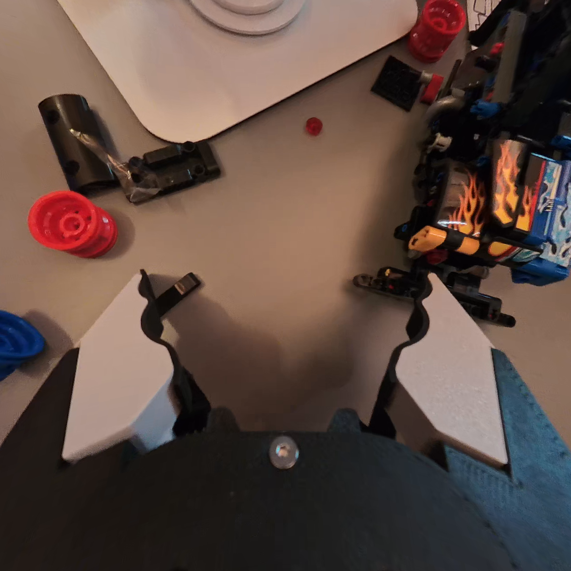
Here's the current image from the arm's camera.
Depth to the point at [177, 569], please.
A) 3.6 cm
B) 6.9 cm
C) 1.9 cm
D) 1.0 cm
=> A)
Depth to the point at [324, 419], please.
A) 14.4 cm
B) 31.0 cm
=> A)
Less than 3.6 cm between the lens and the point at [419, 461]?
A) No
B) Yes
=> A)
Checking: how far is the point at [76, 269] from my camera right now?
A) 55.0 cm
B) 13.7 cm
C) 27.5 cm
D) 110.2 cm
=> B)
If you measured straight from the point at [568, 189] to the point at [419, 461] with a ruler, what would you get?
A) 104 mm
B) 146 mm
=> B)
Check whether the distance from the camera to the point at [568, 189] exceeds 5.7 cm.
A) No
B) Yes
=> B)
